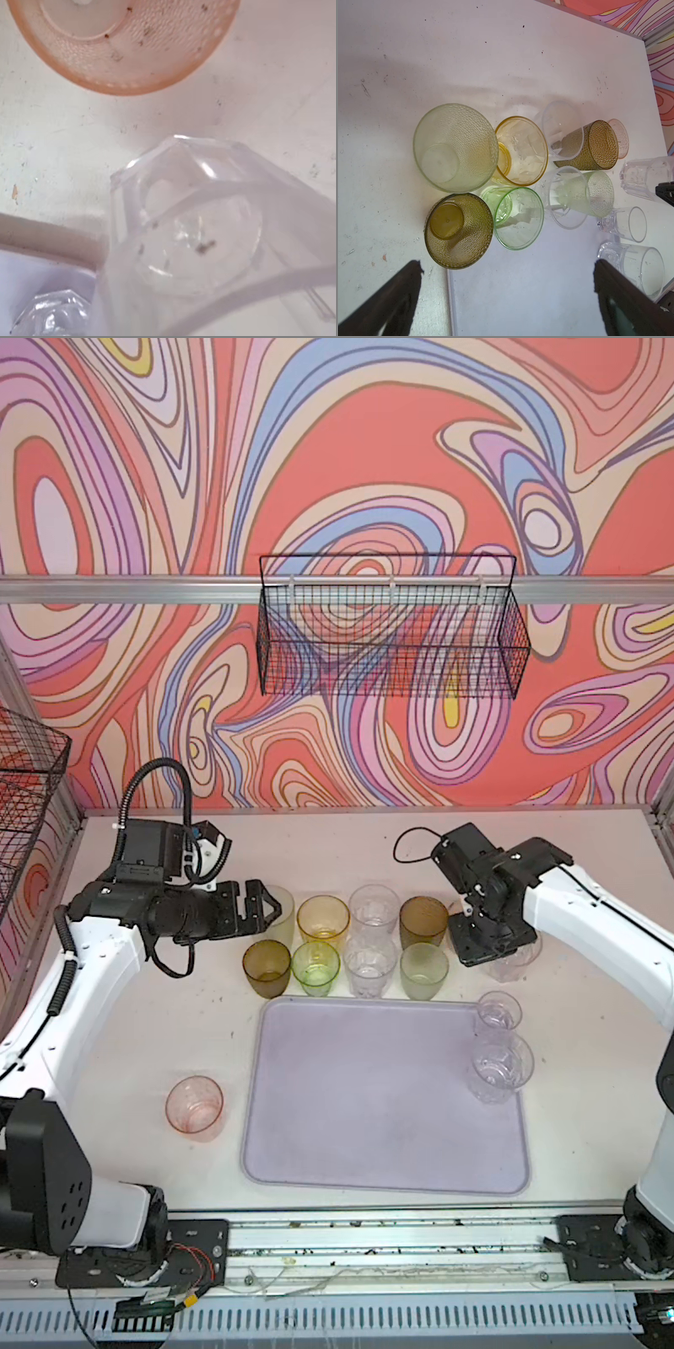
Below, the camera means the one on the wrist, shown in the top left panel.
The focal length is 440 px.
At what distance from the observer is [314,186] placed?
26.2cm

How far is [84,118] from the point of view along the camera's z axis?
0.681 feet

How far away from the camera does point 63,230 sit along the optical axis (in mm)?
219

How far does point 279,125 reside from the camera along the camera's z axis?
0.24 metres

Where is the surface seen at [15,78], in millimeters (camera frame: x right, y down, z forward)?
(-70, -38, 192)

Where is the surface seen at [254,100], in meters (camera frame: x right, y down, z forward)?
(0.041, -0.033, 0.236)

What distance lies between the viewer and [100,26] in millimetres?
199

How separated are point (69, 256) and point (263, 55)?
0.14 meters

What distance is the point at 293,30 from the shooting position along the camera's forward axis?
0.23 metres

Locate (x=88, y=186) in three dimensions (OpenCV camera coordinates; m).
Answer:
(-0.041, 0.009, 0.217)

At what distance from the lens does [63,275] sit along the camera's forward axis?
0.22 metres

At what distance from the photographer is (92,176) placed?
216 mm

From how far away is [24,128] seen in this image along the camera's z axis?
0.20 metres

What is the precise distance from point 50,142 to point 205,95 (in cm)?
8.0
